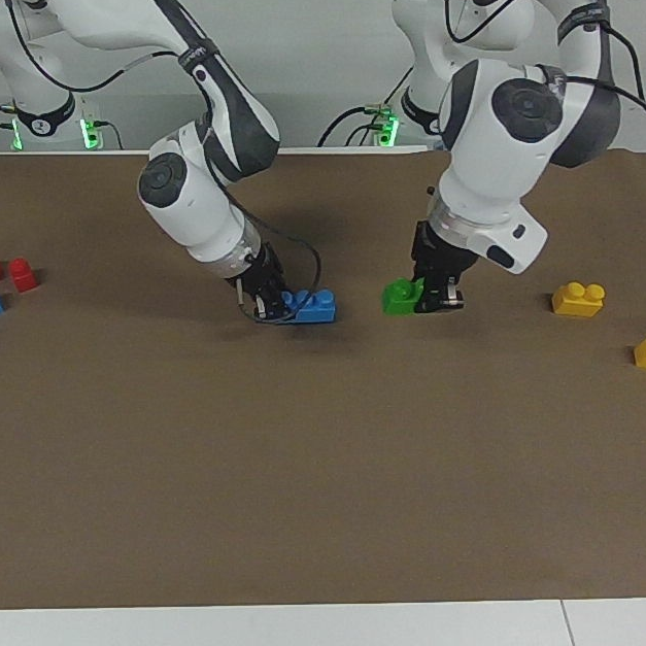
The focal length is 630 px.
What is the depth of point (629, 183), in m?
1.214
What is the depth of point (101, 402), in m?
0.936
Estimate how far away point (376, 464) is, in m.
0.889
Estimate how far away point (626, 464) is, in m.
0.896
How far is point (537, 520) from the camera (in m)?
0.843
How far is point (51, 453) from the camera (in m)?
0.888
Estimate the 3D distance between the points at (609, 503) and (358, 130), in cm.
90.0
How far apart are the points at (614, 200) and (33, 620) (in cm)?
117.9
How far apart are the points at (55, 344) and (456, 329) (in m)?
0.639
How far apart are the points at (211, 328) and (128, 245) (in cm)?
22.4
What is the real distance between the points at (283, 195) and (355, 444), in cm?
48.7
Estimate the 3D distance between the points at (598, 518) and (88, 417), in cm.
71.5
